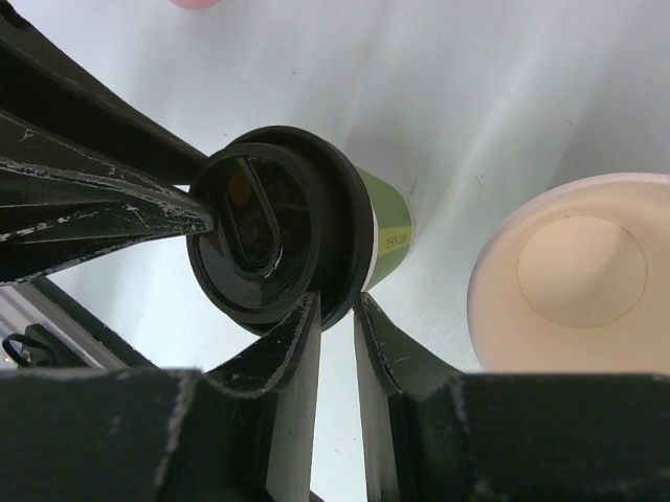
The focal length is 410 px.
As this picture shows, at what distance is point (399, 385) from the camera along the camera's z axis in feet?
0.224

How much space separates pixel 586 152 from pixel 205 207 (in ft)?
0.633

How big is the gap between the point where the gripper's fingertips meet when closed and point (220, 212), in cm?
6.1

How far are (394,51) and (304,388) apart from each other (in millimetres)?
225

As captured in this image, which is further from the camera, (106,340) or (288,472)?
(106,340)

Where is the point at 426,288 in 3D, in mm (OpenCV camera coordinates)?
(54, 21, 255)

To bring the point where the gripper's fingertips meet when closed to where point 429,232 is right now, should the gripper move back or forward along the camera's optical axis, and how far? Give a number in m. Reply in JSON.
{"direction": "forward", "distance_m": 0.102}

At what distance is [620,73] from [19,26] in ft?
0.835

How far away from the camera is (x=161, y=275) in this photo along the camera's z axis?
352 millimetres

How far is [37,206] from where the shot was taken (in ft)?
0.436

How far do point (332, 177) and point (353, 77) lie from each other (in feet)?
0.457

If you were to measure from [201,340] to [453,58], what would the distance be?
279mm

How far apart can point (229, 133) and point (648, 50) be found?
0.259 m

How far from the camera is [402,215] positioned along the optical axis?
23.5 cm

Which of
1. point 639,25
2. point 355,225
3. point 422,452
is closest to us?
point 422,452

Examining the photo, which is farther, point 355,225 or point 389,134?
point 389,134

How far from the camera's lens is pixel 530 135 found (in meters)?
0.223

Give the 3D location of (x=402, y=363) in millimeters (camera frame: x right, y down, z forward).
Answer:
(13, 22, 83)

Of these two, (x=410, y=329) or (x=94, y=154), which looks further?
(x=410, y=329)

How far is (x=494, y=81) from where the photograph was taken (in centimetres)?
22.9

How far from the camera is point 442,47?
0.239 metres

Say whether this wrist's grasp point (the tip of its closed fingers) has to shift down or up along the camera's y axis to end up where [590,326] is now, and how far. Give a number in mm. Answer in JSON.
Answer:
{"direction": "down", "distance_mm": 22}

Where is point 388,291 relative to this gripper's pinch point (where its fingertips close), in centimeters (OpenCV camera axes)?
(3.3, 0.7, 11.6)

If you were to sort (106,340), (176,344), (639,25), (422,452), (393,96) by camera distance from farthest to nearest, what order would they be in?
(106,340)
(176,344)
(393,96)
(639,25)
(422,452)

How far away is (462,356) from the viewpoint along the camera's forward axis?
250mm

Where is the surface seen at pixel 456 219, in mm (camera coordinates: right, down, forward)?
(70, -21, 244)

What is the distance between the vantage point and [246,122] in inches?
11.87
